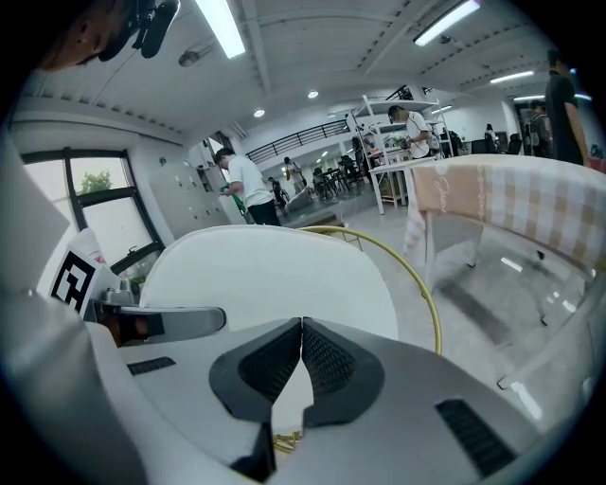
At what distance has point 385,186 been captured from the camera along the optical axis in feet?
7.682

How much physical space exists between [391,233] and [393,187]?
111.7 cm

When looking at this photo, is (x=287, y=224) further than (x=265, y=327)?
Yes

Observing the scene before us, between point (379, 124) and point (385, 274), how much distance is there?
2.349 metres

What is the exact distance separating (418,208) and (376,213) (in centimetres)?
198.7

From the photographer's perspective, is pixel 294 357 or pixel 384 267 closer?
pixel 294 357

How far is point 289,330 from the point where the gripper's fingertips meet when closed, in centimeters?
1.6

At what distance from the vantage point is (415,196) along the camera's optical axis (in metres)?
0.514

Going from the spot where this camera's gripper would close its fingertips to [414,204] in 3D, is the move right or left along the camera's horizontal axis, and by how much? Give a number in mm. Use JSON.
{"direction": "right", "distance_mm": 515}

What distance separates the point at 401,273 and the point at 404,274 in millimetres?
34

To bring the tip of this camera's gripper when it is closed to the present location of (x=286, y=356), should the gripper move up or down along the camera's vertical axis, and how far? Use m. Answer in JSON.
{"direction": "down", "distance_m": 0.024}

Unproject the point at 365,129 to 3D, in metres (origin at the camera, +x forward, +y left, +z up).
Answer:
(2.023, -1.152, 2.112)

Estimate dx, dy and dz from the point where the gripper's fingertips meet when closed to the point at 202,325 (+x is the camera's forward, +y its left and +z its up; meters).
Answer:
(0.007, 0.092, -0.026)

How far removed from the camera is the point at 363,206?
107.80 inches

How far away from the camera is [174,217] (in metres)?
1.382

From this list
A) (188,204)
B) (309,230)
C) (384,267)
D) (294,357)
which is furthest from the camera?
(188,204)

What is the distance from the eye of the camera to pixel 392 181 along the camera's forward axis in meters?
2.055

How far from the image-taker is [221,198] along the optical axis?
7.036 ft

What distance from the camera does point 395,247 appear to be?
131.4 centimetres

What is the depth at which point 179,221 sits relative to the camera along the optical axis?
140.8 cm

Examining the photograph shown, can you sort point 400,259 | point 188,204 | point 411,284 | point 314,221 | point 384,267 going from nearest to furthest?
point 400,259
point 411,284
point 384,267
point 188,204
point 314,221

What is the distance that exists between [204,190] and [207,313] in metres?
2.295

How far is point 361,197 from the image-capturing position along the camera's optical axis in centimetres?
268.6

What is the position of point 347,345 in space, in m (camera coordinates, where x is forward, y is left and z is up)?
(0.071, -0.026, -0.057)

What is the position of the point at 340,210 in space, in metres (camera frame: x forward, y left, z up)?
(2.727, -0.757, 0.698)

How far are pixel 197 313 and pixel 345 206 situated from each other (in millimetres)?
2904

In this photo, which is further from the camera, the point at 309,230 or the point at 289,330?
the point at 309,230
